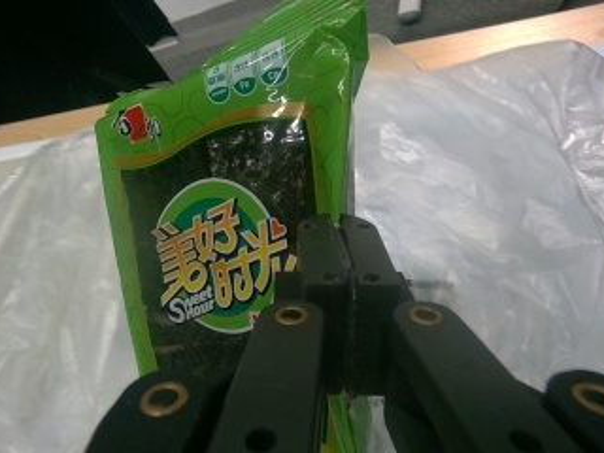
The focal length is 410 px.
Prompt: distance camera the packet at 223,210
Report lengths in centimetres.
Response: 13.2

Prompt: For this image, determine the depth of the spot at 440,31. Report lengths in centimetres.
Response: 123.1

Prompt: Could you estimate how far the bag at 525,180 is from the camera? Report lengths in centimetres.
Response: 18.6

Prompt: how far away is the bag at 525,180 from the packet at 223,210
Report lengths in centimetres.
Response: 13.9

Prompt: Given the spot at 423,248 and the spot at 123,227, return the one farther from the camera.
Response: spot at 423,248

